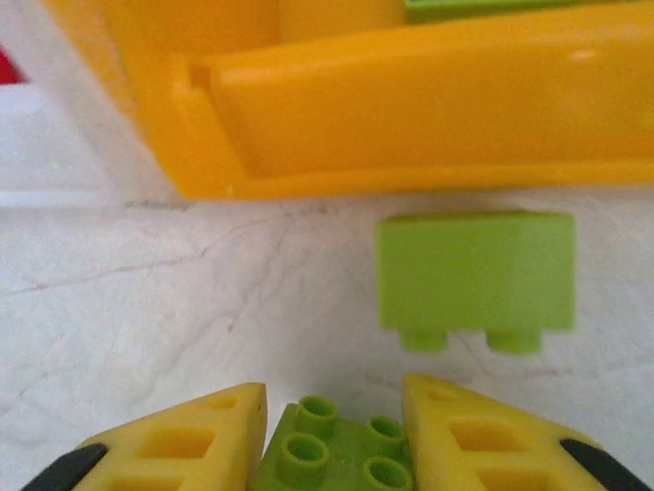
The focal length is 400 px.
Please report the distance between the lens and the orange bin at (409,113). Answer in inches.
2.2 inches
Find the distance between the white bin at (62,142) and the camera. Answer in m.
0.071 meters
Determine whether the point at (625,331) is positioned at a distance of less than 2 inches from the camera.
nope
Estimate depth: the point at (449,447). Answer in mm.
60 millimeters
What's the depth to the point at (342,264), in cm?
10.3 centimeters
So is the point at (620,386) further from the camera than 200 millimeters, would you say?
nope
